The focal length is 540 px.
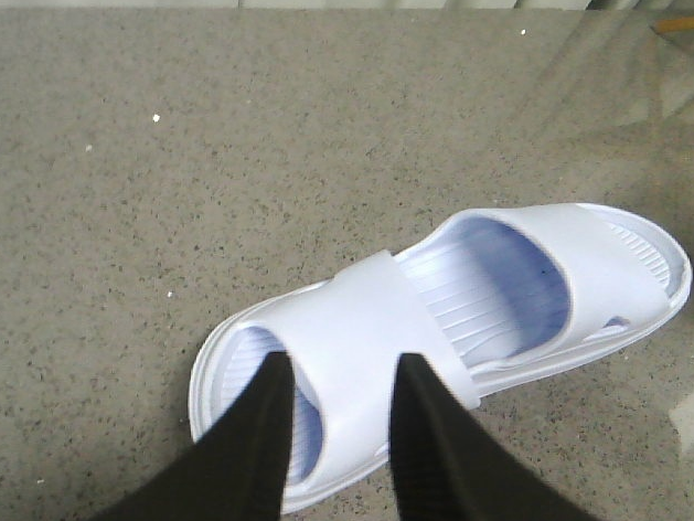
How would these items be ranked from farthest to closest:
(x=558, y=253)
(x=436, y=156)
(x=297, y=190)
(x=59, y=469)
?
(x=436, y=156) > (x=297, y=190) > (x=558, y=253) > (x=59, y=469)

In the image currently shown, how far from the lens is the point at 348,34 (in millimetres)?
513

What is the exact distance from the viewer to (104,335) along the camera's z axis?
27.3cm

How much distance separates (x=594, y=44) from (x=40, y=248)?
0.70 meters

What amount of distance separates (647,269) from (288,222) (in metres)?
0.22

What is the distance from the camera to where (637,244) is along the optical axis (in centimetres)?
34.1

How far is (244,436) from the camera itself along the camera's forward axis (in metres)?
0.08

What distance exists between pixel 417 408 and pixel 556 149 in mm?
497

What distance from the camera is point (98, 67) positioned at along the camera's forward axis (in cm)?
37.3

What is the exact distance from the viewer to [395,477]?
108 mm

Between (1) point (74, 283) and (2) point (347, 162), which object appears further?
(2) point (347, 162)

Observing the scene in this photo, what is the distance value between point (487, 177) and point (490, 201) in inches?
1.14

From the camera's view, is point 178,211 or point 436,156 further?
point 436,156

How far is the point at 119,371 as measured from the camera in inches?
10.47

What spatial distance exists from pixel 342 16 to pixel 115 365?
40.6 cm

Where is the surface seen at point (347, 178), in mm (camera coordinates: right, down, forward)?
(0, -61, 400)

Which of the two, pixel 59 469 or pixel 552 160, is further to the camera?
pixel 552 160

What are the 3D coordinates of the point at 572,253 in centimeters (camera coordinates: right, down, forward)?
(11.9, -0.4, 28.9)

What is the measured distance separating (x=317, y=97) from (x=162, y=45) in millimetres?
123

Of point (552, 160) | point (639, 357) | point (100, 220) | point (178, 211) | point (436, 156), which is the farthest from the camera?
point (552, 160)

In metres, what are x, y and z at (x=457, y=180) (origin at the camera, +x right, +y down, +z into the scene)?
(0.091, -0.066, 0.446)

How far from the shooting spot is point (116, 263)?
0.974 feet

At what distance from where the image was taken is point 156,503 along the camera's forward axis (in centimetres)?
6.3
